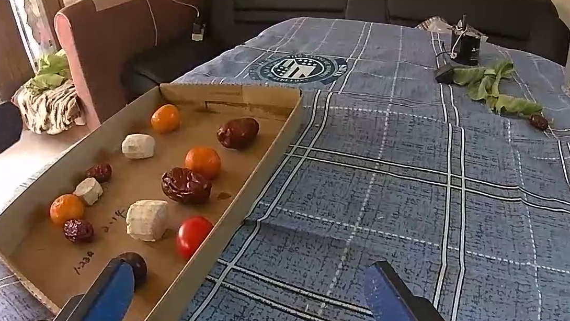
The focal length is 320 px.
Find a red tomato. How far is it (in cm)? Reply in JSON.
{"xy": [193, 232], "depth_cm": 21.1}
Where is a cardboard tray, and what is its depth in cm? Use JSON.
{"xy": [57, 269], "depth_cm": 22.4}
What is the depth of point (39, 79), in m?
1.924
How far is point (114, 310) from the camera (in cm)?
8.9
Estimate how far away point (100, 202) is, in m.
0.285
